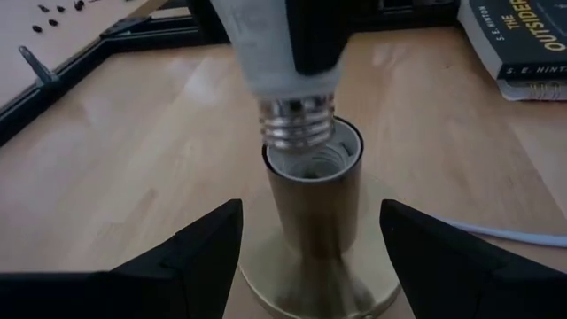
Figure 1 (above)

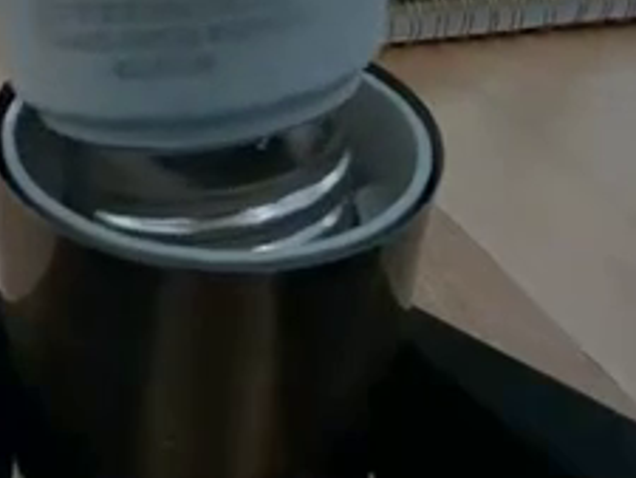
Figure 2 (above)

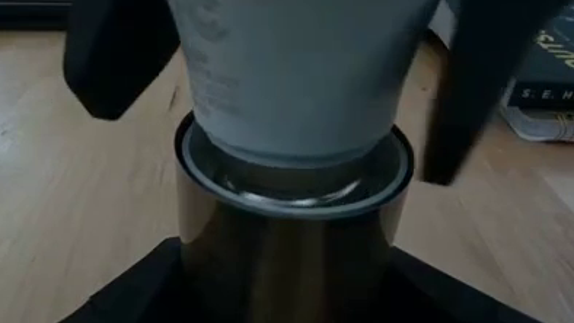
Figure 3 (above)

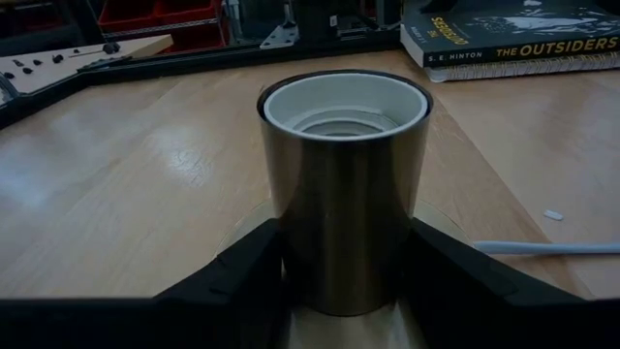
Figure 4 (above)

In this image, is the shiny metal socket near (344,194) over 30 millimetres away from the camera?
yes

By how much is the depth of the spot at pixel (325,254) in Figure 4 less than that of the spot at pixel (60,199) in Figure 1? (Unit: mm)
147 millimetres

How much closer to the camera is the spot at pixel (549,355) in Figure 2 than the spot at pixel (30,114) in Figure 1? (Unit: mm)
152 millimetres

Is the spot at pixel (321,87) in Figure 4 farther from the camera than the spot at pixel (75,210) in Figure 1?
no

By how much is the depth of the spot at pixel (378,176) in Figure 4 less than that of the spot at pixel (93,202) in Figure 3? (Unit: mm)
111 millimetres

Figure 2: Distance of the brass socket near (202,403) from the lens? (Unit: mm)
around 78 millimetres

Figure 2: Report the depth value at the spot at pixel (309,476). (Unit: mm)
around 89 millimetres

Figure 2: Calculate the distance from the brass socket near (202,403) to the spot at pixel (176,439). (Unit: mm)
around 5 millimetres

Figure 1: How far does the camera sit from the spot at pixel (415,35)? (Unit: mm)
around 331 millimetres

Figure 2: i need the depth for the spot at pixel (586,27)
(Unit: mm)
around 298 millimetres

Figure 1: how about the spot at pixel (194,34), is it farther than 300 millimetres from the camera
yes

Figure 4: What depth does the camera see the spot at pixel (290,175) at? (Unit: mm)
around 77 millimetres

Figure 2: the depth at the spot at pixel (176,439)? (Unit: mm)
around 81 millimetres

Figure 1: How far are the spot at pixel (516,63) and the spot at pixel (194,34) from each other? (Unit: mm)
around 379 millimetres

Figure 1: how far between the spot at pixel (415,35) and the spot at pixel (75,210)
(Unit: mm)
around 380 millimetres

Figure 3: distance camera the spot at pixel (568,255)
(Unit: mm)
around 179 millimetres

